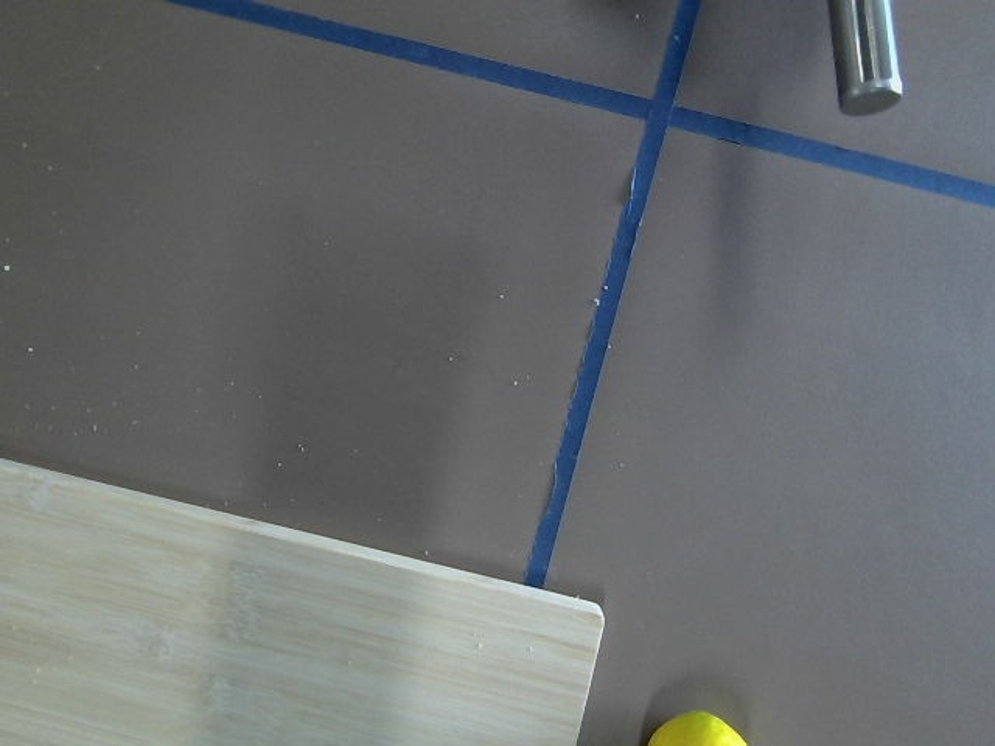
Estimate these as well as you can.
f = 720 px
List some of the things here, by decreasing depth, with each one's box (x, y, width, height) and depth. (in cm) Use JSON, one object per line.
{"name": "wooden cutting board", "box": [0, 460, 603, 286], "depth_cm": 34.9}
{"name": "metal cylinder", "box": [829, 0, 73, 115], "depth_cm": 23.1}

